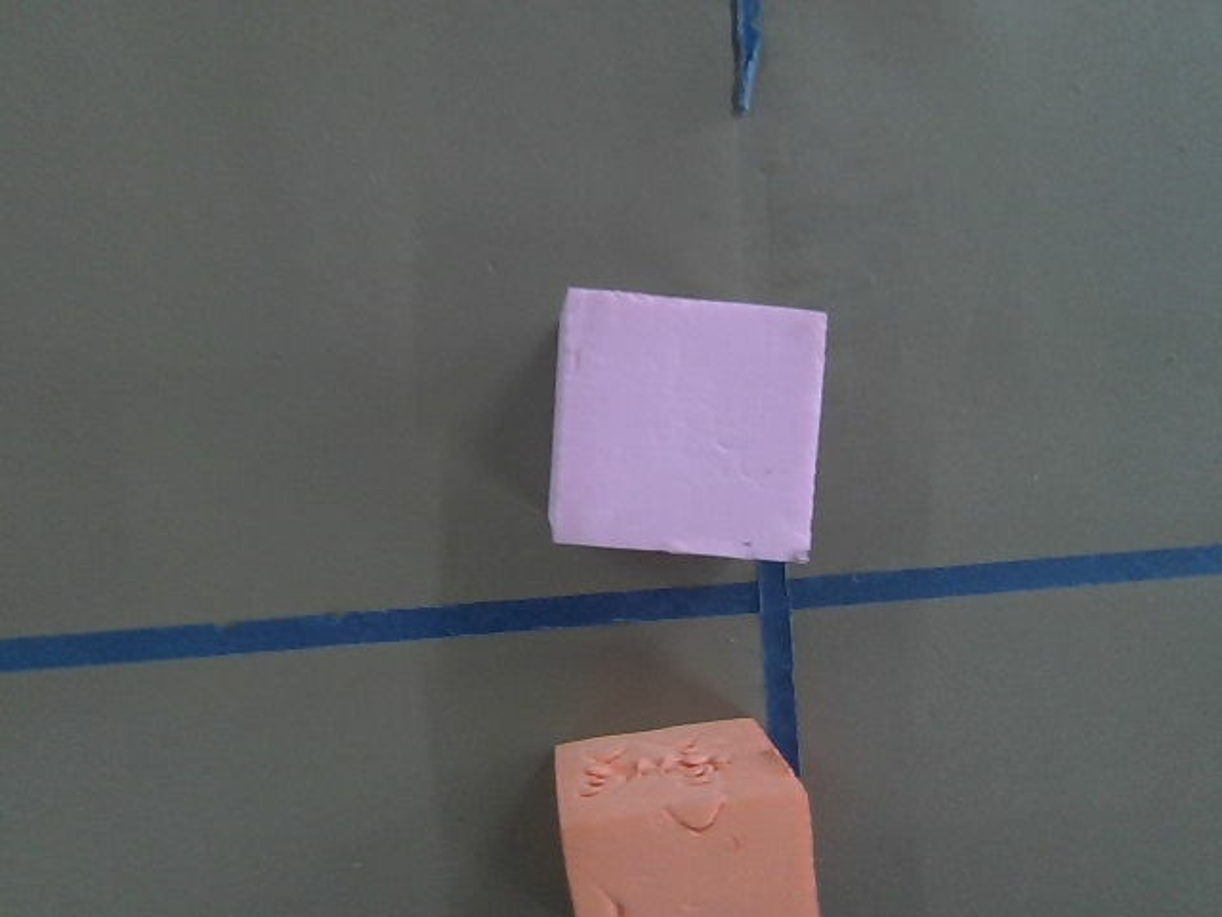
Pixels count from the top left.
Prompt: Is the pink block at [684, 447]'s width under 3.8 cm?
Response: no

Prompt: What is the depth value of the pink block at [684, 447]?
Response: 215 mm from the camera.

